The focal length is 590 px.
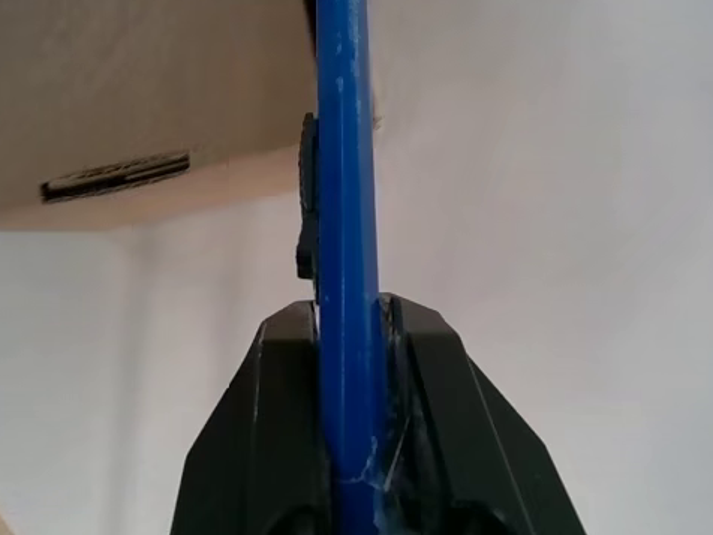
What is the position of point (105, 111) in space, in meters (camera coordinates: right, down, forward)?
(-0.051, -0.032, 0.116)

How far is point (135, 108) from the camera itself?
116mm

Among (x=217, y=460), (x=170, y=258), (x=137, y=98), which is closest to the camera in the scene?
(x=217, y=460)

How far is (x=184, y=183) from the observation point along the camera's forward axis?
0.416 feet

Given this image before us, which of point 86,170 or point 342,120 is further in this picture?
point 86,170

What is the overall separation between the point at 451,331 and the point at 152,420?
0.147 metres

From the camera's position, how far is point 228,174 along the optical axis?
0.417ft

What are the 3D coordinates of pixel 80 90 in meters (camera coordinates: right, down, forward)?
(-0.056, -0.036, 0.117)

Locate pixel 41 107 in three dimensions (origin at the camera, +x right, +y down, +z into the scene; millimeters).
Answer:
(-65, -33, 118)

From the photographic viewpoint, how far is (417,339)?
0.249 ft

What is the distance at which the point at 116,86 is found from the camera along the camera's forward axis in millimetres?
116

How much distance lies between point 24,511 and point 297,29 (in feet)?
0.610

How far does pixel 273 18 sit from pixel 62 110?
4.7cm

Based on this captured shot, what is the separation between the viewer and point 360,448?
0.065m

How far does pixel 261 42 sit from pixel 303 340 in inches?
2.59

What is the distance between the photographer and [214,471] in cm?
6.1

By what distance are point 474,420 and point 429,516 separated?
0.45 inches

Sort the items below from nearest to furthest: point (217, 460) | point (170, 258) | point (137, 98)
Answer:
1. point (217, 460)
2. point (137, 98)
3. point (170, 258)

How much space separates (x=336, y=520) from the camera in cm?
6.4

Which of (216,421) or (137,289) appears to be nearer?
(216,421)

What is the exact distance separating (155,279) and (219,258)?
0.92 inches

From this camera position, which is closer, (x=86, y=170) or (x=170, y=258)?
(x=86, y=170)

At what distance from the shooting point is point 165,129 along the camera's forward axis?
0.115 metres
